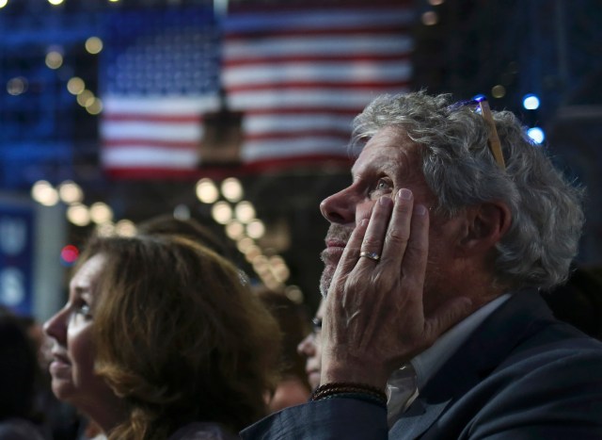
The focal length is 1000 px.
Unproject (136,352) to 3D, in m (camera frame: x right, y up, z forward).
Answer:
(-0.51, -0.41, 3.11)

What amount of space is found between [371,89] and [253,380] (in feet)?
27.1

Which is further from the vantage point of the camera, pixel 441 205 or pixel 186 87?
pixel 186 87

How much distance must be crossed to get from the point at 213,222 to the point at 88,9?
5.40m

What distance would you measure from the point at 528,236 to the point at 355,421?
0.69m

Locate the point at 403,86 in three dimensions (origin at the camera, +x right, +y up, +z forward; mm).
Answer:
(1134, 1484, 11086)

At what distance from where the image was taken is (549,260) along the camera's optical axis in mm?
2447

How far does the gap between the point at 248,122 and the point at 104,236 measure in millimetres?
8785

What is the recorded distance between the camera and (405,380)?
94.5 inches

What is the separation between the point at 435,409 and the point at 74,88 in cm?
2359

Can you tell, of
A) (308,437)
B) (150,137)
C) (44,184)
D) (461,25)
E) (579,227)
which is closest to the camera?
(308,437)

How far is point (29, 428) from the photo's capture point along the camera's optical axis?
147 inches

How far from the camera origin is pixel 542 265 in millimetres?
2432

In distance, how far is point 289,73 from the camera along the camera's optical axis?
38.2 ft

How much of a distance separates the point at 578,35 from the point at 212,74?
980cm

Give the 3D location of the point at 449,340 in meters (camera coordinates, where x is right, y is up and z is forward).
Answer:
(0.33, -0.27, 2.24)

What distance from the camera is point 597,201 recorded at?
14.5ft

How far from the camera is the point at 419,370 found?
7.36 ft

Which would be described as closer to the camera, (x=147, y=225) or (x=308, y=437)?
(x=308, y=437)

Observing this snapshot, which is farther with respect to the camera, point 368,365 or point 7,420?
point 7,420

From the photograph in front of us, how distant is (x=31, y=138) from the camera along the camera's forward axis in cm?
2025

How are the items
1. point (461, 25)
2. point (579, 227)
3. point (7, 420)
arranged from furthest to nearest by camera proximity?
point (461, 25) → point (7, 420) → point (579, 227)

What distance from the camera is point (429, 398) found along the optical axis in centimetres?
220
